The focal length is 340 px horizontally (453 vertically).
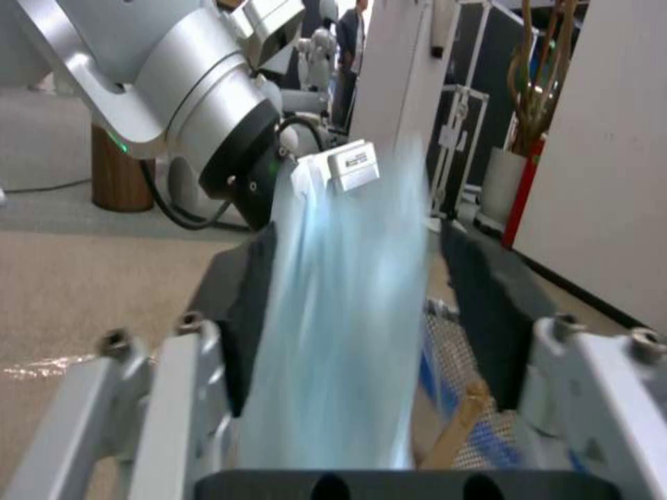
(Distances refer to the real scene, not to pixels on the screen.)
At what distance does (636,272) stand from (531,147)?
96.9cm

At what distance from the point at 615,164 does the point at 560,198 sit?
0.286 metres

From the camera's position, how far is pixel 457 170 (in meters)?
2.488

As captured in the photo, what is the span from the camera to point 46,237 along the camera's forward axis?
111.0 centimetres

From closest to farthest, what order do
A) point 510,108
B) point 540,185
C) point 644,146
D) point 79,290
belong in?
point 79,290 → point 644,146 → point 540,185 → point 510,108

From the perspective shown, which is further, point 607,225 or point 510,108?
point 510,108

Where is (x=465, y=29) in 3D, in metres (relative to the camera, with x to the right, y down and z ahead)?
(1.156, -1.460, 2.973)

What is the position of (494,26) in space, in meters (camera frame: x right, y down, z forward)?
(1.370, -1.439, 2.881)

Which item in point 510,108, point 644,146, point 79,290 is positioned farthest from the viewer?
point 510,108

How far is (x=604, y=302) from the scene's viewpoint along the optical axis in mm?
1794

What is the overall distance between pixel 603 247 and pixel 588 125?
51.4 centimetres

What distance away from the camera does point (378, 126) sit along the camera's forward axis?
87.65 inches

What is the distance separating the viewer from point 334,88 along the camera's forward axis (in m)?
3.116

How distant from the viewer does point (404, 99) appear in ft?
6.678

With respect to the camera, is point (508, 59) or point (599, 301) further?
point (508, 59)

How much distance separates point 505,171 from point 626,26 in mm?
898

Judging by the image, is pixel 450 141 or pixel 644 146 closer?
pixel 644 146

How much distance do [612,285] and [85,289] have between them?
2300mm

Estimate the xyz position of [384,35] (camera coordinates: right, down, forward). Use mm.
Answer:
(329, -1045, 2193)

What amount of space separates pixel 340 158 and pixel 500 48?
3249mm

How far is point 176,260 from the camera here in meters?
1.173

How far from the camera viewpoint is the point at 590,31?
1.876 meters

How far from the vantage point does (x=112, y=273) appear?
40.33 inches
